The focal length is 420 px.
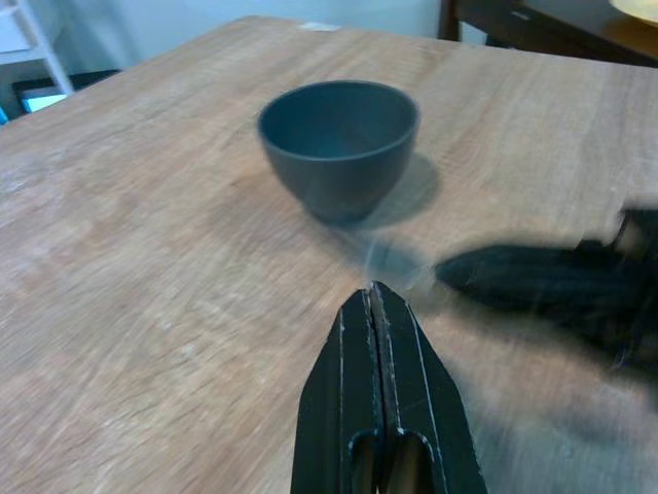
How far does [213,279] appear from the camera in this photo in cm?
24.2

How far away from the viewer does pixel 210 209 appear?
288 millimetres

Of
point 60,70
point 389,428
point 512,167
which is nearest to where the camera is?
point 389,428

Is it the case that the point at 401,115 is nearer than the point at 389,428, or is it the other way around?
the point at 389,428

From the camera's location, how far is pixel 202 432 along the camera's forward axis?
17.9 cm

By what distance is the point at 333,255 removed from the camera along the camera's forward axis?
0.821ft

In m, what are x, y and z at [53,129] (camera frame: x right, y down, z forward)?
(-0.261, -0.109, 0.384)

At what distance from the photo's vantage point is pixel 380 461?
68 millimetres

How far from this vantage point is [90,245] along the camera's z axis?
0.881 feet

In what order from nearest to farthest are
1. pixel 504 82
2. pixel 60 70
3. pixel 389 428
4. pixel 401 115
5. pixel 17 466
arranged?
1. pixel 389 428
2. pixel 17 466
3. pixel 401 115
4. pixel 504 82
5. pixel 60 70

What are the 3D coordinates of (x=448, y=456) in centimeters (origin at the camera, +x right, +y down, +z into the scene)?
(1.8, 3.2, 6.3)

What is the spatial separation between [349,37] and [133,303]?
1.404ft

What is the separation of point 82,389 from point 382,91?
0.24 metres

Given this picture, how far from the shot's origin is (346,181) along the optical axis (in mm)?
222

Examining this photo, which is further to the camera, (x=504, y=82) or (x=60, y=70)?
(x=60, y=70)

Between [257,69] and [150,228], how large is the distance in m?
0.26

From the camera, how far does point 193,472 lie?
6.59 inches

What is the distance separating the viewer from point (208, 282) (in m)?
0.24

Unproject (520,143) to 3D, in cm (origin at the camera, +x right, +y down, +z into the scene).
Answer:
(14.9, -8.1, 32.6)

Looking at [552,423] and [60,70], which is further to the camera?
[60,70]

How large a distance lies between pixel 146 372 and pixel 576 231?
258 mm

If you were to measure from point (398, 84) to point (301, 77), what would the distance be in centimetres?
10.3

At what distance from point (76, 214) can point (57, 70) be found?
0.70 m
